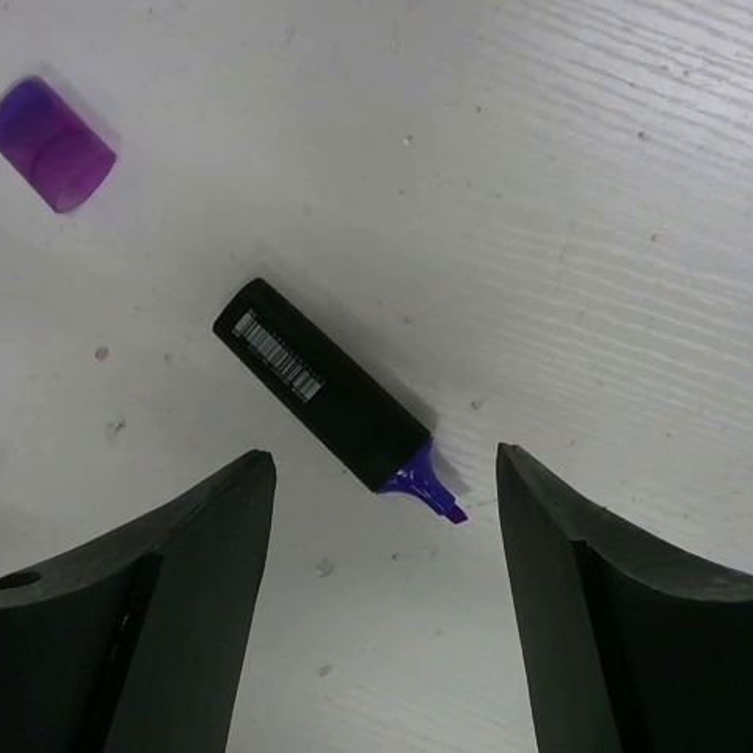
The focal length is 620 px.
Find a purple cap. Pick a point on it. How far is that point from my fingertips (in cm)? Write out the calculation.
Where the fingertips would meet: at (384, 461), depth: about 14.9 cm
Purple cap: at (32, 126), depth: about 17.9 cm
Forward = object depth - fingertip depth = 17.9 - 14.9 = 3.0 cm
Right of the fingertips: about -10.4 cm
Down from the fingertips: about -9.4 cm
Total distance = sqrt(forward^2 + right^2 + down^2) = sqrt(3.0^2 + (-10.4)^2 + (-9.4)^2) = 14.3 cm
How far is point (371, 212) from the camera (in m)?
0.186
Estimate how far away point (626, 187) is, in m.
0.174
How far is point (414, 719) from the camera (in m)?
0.239
